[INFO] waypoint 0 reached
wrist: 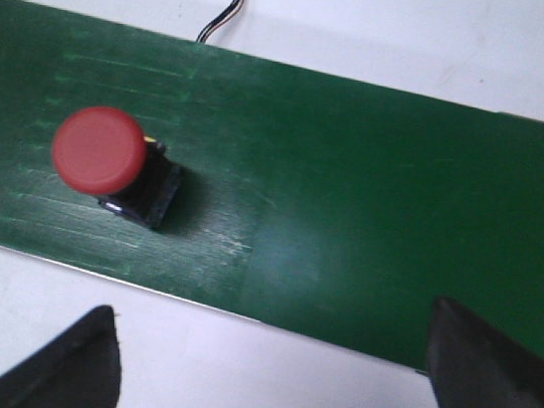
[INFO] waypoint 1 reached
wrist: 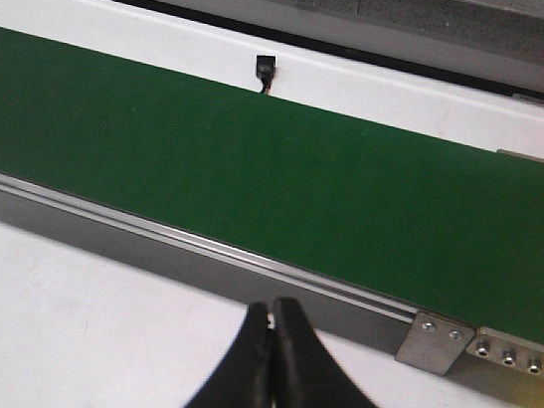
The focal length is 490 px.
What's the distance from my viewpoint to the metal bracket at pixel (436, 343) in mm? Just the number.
301

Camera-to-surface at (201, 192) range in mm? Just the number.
336

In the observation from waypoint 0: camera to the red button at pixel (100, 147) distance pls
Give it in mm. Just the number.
194

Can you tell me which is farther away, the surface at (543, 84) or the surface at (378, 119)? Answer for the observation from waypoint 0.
surface at (543, 84)

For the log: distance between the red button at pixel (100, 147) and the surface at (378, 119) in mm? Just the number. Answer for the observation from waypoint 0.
154

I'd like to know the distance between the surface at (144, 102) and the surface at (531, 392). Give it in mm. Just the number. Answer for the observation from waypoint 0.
251

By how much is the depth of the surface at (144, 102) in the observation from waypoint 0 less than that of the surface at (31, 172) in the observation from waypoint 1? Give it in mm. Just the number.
63

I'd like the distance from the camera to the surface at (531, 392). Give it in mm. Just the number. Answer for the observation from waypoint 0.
76

